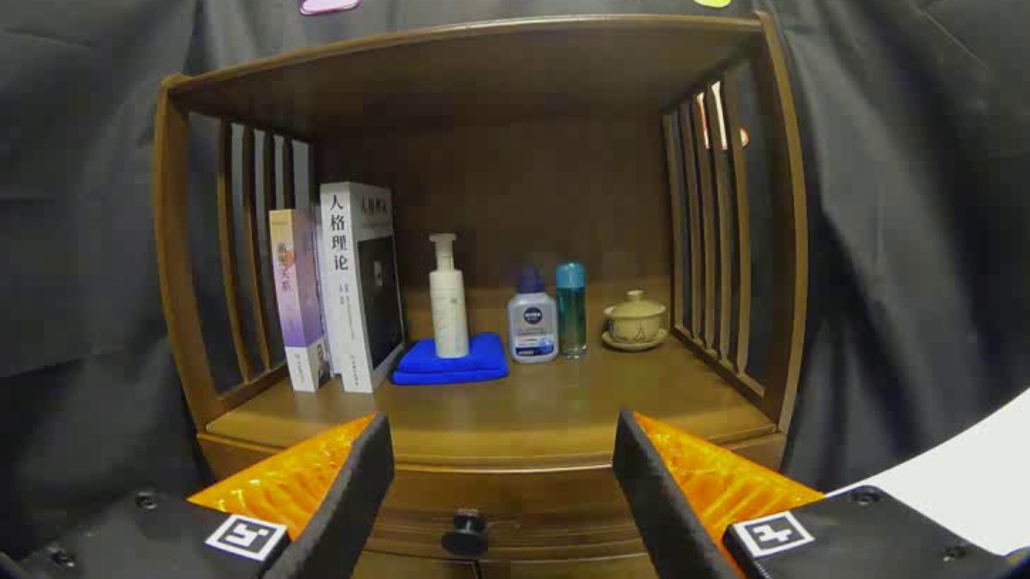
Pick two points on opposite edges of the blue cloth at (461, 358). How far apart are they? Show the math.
True size ≈ 11.6 cm
Edge pixels: (399, 365), (503, 355)
Apparent size = √((503 - 399)² + (365 - 355)²) = 104 px
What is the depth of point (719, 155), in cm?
47.7
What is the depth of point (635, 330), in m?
0.547
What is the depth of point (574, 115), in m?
0.613
